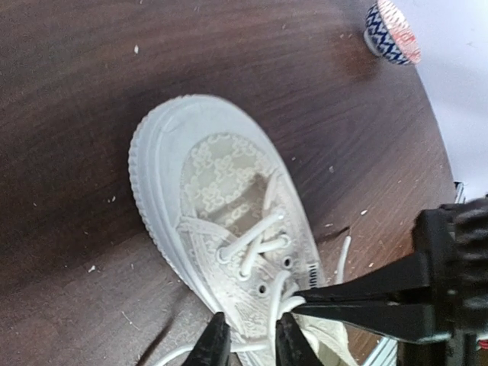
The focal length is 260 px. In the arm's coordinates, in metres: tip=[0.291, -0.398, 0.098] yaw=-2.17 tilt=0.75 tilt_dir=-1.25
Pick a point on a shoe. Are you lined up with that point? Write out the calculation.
Shoe: pixel (219, 205)
Where the gripper would land if lowered vertically: (215, 299)
Error right in the picture ≈ 0.006 m
Error up in the picture ≈ 0.053 m
Picture right, in the arm's axes = (cos(yaw), sin(yaw)) = (cos(-2.17), sin(-2.17)) = (-0.564, -0.826)
Picture up, in the arm's axes = (-sin(yaw), cos(yaw)) = (0.826, -0.564)
Move = error right × picture right + error up × picture up = 0.006 × (-0.564, -0.826) + 0.053 × (0.826, -0.564) = (0.040, -0.035) m
Target = tip + move = (0.291, -0.398) + (0.040, -0.035) = (0.331, -0.433) m
Distance to move = √(0.040² + (-0.035)²) = 0.053 m
Lined up (within 0.02 m)? 0.053 ≥ 0.02, so no
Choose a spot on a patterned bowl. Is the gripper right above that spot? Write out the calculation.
Patterned bowl: pixel (390, 38)
Where the gripper would land if lowered vertically: (215, 299)
Error right in the picture ≈ 0.222 m
Error up in the picture ≈ 0.279 m
Picture right, in the arm's axes = (cos(yaw), sin(yaw)) = (cos(-2.17), sin(-2.17)) = (-0.564, -0.826)
Picture up, in the arm's axes = (-sin(yaw), cos(yaw)) = (0.826, -0.564)
Move = error right × picture right + error up × picture up = 0.222 × (-0.564, -0.826) + 0.279 × (0.826, -0.564) = (0.105, -0.341) m
Target = tip + move = (0.291, -0.398) + (0.105, -0.341) = (0.396, -0.739) m
Distance to move = √(0.105² + (-0.341)²) = 0.357 m
Lined up (within 0.02 m)? 0.357 ≥ 0.02, so no
